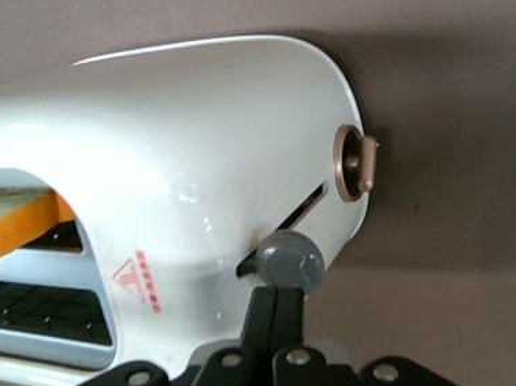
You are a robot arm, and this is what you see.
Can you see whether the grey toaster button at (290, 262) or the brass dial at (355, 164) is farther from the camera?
brass dial
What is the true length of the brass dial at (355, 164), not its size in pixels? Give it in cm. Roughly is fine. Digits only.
4
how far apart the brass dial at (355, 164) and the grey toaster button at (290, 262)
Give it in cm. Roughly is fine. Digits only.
11
